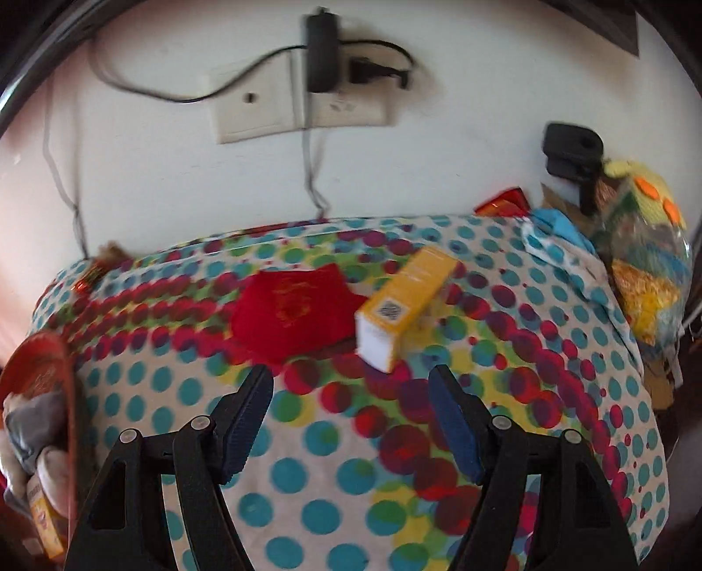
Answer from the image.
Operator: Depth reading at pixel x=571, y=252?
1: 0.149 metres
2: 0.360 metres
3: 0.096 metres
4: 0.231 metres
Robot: 4
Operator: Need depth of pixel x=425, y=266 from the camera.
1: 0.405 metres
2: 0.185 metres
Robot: 2
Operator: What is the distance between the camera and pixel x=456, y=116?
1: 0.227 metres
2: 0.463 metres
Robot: 1
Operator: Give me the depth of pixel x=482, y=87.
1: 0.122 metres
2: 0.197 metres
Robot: 2
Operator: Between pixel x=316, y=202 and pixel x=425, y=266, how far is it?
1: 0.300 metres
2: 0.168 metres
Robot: 2
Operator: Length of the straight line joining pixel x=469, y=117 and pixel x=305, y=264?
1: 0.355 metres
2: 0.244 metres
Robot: 2
